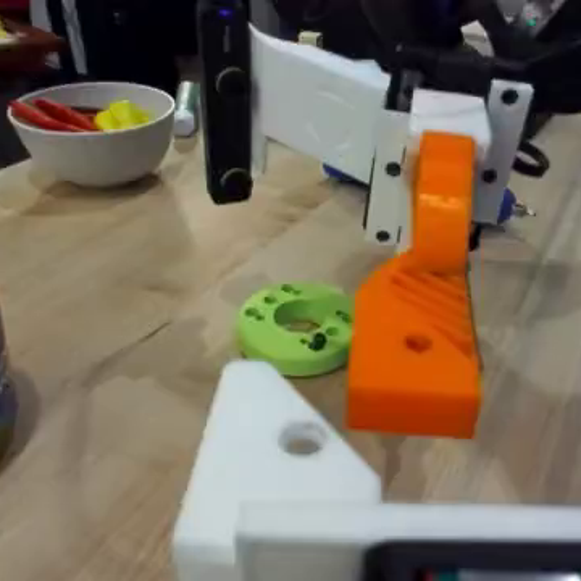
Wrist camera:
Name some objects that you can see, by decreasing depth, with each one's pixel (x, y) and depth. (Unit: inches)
1. cylindrical container: [186, 117]; 27.8 in
2. red chili pepper: [60, 112]; 23.3 in
3. red chili pepper: [28, 113]; 22.1 in
4. white bowl: [108, 158]; 21.7 in
5. teal toy: [300, 330]; 17.1 in
6. orange toy: [413, 365]; 6.5 in

